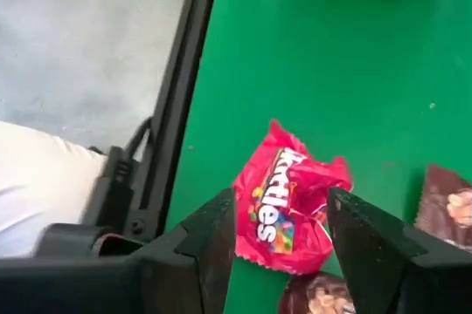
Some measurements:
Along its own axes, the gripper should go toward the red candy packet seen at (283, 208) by 4mm right and 16mm down.
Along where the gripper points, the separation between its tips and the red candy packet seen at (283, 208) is 23mm.
